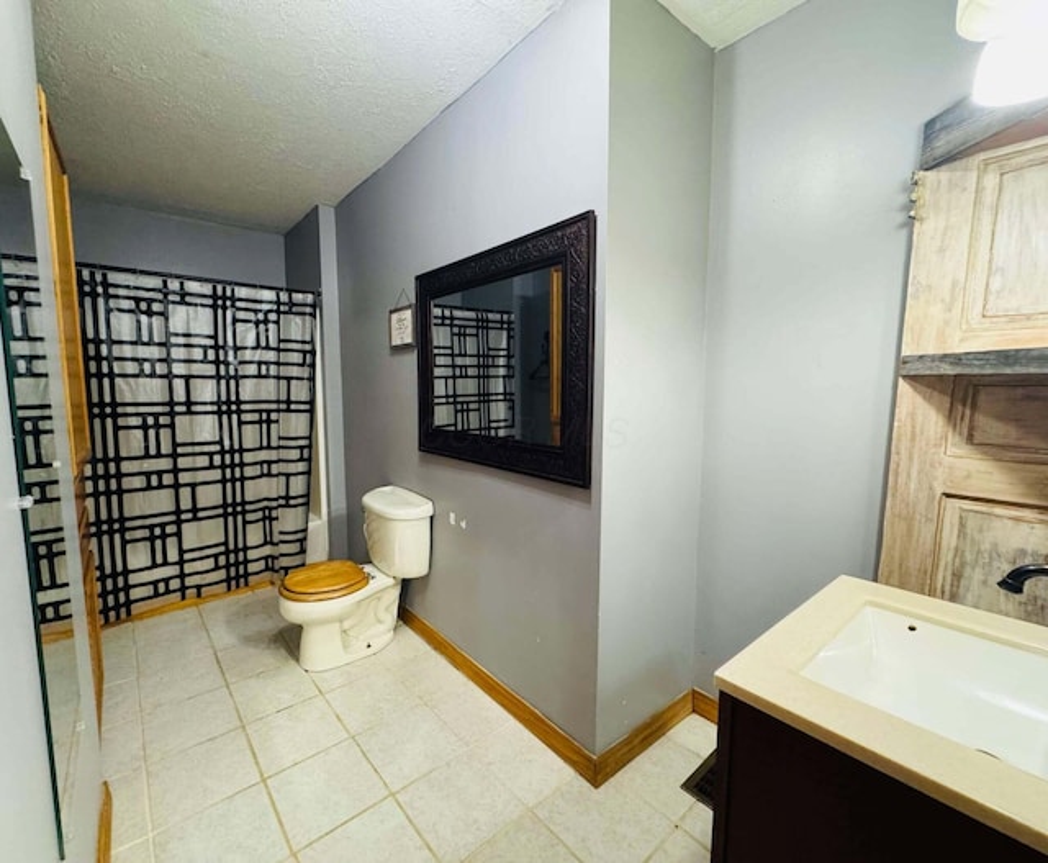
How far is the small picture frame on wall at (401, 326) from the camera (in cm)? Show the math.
Opposite edges: (401, 306), (402, 347)
Actual size ≈ 20.8 cm
Apparent size = √((402 - 401)² + (347 - 306)²) = 41 px
Focal length ≈ 470 px
Depth = focal length × actual size / apparent size = 470 × 20.8 / 41 = 238.4 cm
